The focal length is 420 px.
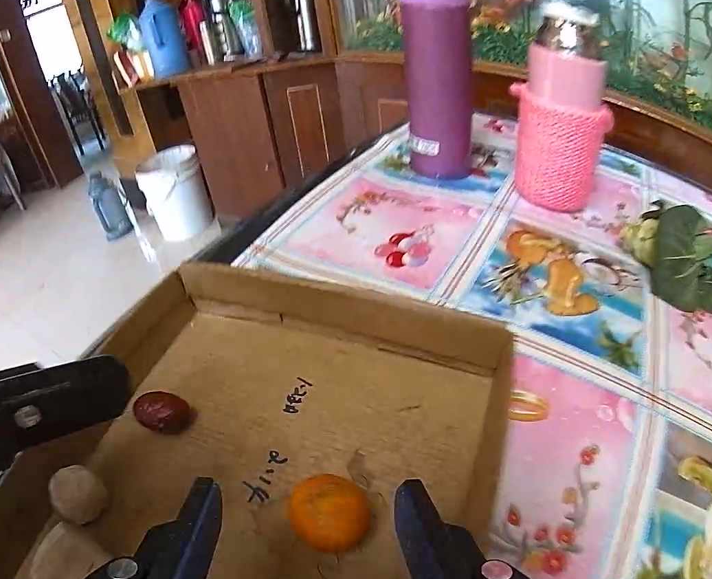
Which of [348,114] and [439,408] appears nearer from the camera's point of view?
[439,408]

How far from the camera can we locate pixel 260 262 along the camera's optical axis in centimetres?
30.8

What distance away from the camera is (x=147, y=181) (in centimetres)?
163.5

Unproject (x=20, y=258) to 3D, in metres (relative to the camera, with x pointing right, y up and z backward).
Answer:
(-2.039, 0.311, -2.023)

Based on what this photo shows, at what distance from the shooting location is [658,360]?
218mm

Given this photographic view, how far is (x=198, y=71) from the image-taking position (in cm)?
133.0

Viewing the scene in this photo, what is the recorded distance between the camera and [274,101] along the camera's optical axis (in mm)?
1304

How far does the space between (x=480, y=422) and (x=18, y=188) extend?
3954 mm

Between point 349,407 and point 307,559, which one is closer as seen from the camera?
point 307,559

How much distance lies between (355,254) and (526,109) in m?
0.198

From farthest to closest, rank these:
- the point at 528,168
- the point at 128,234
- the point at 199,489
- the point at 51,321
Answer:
1. the point at 128,234
2. the point at 51,321
3. the point at 528,168
4. the point at 199,489

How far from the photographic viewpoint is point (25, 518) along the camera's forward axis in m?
0.142

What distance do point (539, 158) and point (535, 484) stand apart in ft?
0.893

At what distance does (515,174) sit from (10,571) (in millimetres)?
486

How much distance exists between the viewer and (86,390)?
9.0 centimetres

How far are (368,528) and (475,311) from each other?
14.9 cm

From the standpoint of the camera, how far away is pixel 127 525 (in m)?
0.154

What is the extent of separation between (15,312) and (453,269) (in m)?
2.173

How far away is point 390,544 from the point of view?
0.149m

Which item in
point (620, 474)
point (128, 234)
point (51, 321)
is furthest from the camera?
point (128, 234)

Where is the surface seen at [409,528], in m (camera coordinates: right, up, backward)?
(0.015, -0.059, -0.093)

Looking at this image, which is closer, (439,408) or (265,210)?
(439,408)

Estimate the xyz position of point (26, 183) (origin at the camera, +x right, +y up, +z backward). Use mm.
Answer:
(-2910, 1167, -2928)
